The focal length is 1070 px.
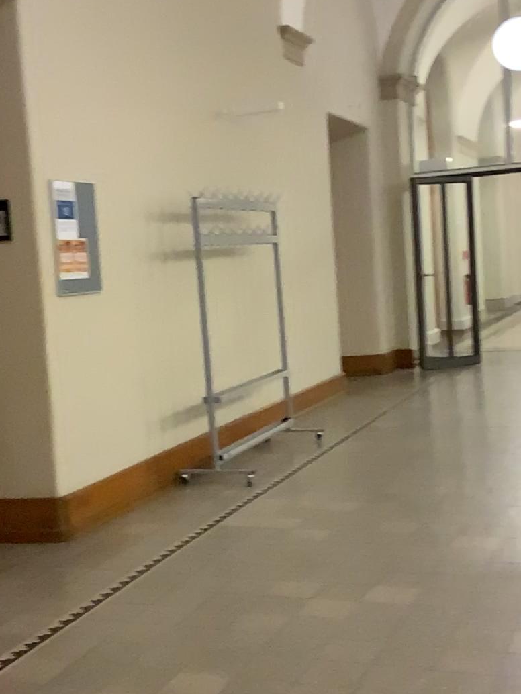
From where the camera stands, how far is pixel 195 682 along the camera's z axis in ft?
11.1

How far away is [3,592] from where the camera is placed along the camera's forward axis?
4.45 metres

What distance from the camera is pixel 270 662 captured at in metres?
3.52

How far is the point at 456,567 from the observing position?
443 centimetres

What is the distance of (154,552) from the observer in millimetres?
4957
